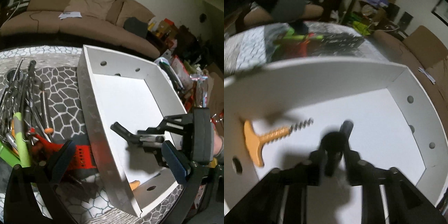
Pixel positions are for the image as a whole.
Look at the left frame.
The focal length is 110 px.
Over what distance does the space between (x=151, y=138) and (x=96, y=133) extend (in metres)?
0.111

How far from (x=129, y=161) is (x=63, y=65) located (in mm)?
355

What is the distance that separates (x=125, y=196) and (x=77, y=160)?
0.339ft

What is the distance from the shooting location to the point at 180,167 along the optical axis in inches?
2.45

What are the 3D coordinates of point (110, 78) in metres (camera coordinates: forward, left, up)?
(0.372, 0.007, 0.122)

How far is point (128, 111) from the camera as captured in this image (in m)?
0.328

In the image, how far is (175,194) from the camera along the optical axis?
23.7cm

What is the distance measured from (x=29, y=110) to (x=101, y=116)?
0.170m

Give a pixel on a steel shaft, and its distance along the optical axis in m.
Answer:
(150,139), 0.203 m

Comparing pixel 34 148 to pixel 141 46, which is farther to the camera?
pixel 141 46

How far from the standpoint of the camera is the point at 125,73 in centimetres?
39.3

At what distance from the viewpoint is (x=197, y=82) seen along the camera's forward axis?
1.138ft

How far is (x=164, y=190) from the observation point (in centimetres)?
13.7

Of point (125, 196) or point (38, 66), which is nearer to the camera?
point (125, 196)

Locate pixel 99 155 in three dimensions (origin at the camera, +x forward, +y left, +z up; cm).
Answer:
(18.2, 2.3, -8.0)

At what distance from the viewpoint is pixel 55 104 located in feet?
0.781

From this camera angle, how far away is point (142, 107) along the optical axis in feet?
1.210

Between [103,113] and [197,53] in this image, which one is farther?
[197,53]
